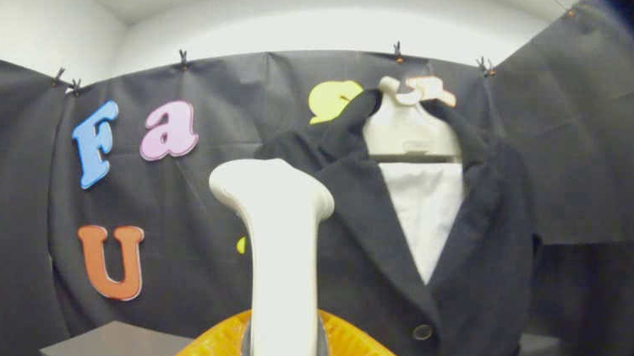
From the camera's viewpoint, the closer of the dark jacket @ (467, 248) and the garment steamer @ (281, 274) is the garment steamer.
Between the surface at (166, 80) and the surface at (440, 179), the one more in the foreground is the surface at (440, 179).
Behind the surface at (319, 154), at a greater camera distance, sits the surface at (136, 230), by 0.355 meters.
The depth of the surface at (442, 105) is 0.348 meters.
